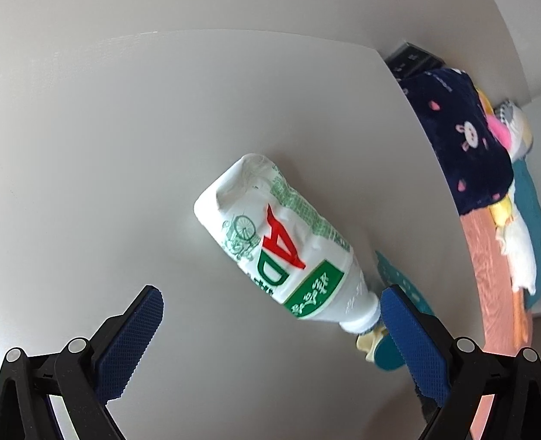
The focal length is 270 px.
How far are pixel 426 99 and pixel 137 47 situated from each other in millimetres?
444

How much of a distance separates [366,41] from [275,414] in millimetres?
429

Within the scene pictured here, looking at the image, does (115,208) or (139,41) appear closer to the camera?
(115,208)

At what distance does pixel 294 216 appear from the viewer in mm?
149

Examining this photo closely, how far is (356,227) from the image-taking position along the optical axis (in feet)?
0.698

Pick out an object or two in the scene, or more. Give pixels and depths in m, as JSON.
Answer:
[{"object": "grey table", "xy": [99, 161], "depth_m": 0.140}, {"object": "crushed white plastic bottle", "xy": [285, 248], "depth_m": 0.139}]

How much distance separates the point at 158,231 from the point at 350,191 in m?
0.155

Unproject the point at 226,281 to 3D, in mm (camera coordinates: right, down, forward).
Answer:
(-27, 38, 159)

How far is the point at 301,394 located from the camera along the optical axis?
0.522 feet

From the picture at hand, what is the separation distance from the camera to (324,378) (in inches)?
6.66

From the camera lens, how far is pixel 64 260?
119 mm

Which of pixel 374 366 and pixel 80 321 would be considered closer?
pixel 80 321

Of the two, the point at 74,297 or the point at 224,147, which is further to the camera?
the point at 224,147

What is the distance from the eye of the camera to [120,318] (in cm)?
7.8

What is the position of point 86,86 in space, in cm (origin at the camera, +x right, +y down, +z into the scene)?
(-13.5, -9.7, 14.2)

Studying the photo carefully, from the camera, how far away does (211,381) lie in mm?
139

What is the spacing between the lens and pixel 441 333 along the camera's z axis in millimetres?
69

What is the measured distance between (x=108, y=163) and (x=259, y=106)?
123 mm
